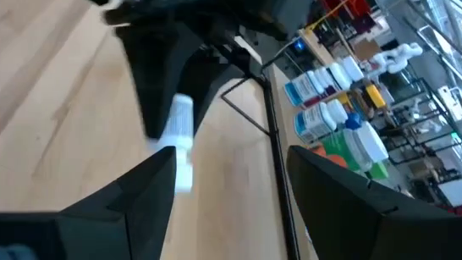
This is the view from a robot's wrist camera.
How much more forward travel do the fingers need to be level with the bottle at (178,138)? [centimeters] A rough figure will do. 7 centimeters
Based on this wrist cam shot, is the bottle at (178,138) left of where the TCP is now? yes
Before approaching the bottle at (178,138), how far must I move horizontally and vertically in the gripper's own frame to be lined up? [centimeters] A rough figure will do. 3 centimeters left, then 3 centimeters down
